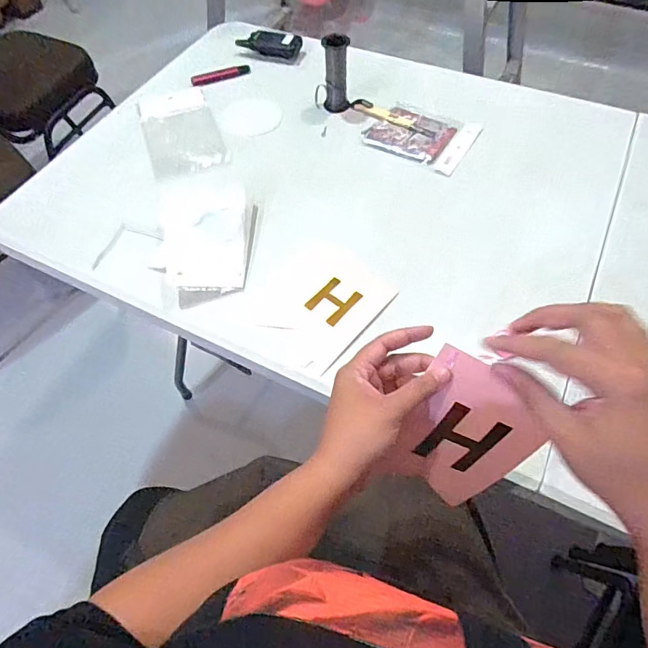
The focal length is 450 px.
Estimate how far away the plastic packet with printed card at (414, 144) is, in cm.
80.9
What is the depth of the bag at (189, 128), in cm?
83.1
